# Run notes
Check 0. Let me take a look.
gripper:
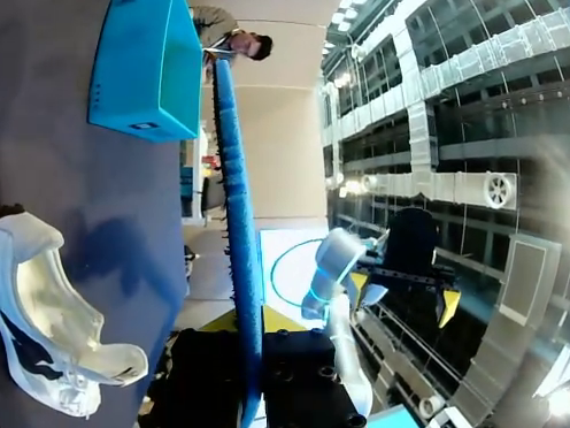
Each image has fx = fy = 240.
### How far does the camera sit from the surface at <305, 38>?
202 centimetres

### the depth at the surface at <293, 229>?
225 centimetres

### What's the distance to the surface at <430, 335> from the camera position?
449 centimetres

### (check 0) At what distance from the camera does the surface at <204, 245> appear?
224 centimetres

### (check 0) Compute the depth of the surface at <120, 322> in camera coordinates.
39 centimetres

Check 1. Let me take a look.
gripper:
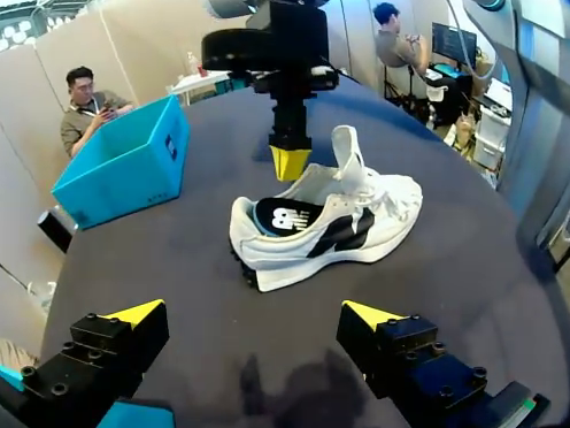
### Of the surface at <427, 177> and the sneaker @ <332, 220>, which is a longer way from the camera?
the surface at <427, 177>

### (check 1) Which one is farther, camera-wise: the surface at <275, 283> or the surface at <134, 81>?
the surface at <134, 81>

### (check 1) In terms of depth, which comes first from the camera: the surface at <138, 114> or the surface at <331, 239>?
the surface at <331, 239>

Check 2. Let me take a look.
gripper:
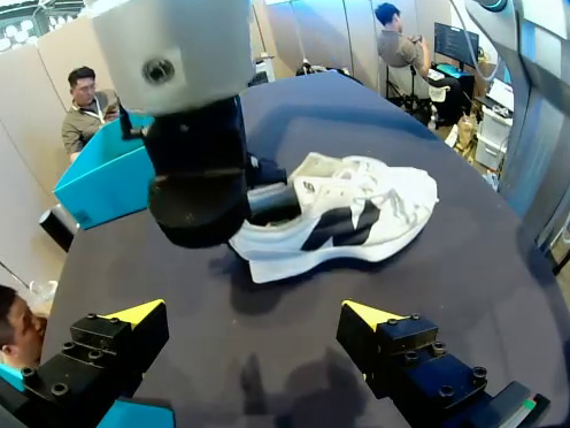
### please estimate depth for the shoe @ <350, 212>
26 centimetres

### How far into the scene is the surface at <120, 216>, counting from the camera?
48 centimetres

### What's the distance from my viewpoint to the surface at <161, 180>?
16 centimetres

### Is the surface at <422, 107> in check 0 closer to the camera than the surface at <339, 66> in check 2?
no

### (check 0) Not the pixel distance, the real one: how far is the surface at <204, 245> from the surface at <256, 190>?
75 centimetres

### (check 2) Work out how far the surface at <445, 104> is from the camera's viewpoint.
174 centimetres

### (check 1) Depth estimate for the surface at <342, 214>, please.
27 centimetres

